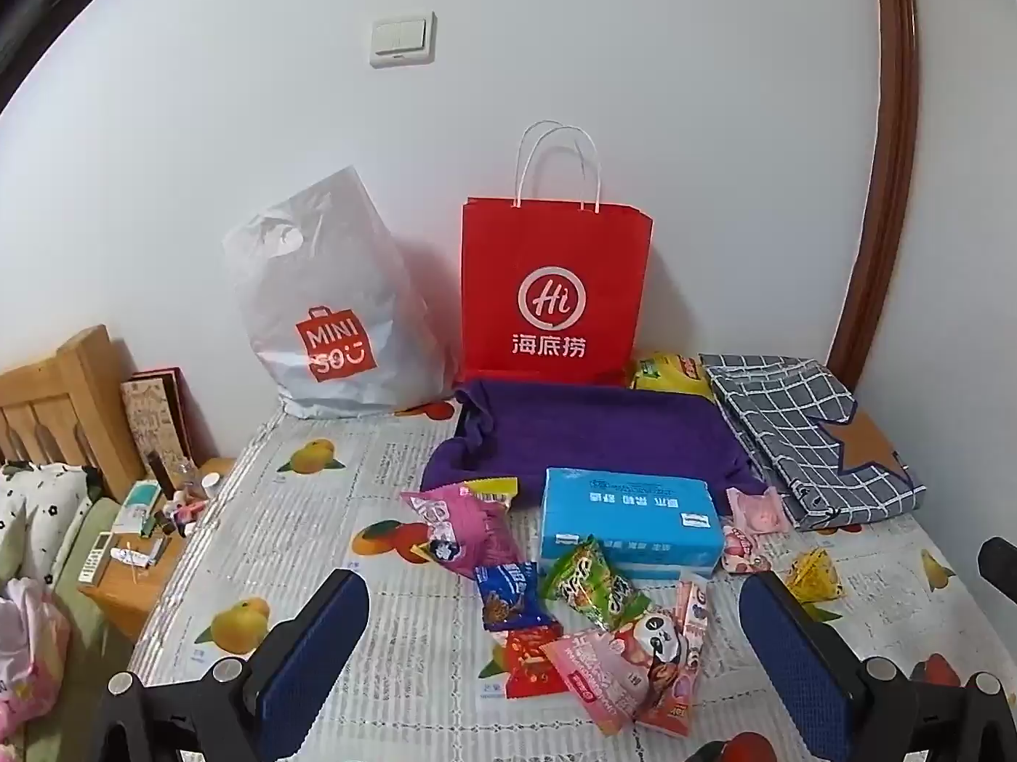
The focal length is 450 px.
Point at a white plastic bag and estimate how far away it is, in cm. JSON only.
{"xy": [334, 310], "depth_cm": 45.5}
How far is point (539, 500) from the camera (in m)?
0.43
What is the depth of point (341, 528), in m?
0.39
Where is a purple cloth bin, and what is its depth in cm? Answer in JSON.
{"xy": [516, 428], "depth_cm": 55.3}
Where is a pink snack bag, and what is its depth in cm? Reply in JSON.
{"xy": [472, 537], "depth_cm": 34.2}
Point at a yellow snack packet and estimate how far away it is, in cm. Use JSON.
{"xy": [815, 576], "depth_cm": 33.5}
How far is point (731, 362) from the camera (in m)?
0.65
